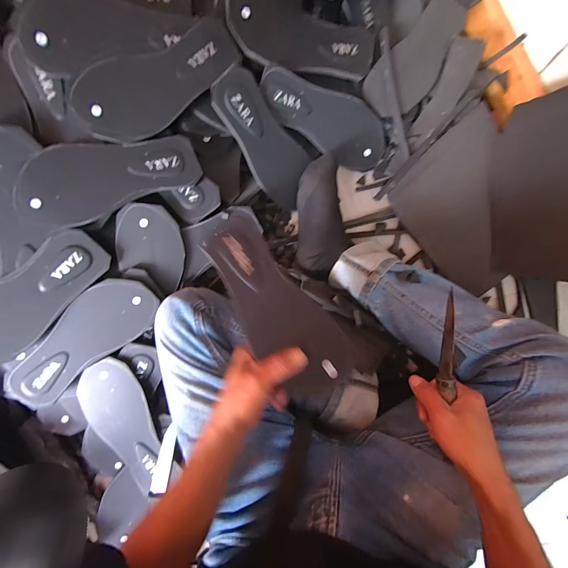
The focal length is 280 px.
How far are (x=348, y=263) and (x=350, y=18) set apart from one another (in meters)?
0.447

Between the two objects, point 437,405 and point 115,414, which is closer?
point 437,405

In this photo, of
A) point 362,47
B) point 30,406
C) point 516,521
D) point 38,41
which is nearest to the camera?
point 516,521

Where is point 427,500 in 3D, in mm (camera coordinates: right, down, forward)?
(179, 270, 345)

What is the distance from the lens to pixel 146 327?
452 mm

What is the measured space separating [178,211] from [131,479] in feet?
1.517

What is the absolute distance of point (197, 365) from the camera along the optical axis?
1.278ft

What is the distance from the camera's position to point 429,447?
359 mm

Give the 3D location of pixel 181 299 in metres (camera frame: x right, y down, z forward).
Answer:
(-0.150, 0.022, 0.405)

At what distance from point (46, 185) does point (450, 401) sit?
590 mm

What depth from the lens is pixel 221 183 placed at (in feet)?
1.650

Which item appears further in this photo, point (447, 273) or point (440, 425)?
point (447, 273)

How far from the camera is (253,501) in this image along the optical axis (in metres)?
0.370

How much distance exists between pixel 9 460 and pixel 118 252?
39.5cm

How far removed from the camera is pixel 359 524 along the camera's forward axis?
1.108ft

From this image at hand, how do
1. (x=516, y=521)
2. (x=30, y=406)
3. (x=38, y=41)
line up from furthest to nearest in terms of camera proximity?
(x=30, y=406) > (x=38, y=41) > (x=516, y=521)

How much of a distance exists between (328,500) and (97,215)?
1.648ft

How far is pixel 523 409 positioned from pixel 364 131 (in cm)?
49.0

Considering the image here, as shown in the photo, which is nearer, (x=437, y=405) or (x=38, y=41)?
(x=437, y=405)

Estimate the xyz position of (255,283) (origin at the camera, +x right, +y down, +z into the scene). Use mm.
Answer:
(-37, -1, 353)

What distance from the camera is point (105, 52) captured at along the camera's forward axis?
0.384m

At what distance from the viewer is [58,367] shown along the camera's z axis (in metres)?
0.433

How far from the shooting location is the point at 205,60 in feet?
1.367
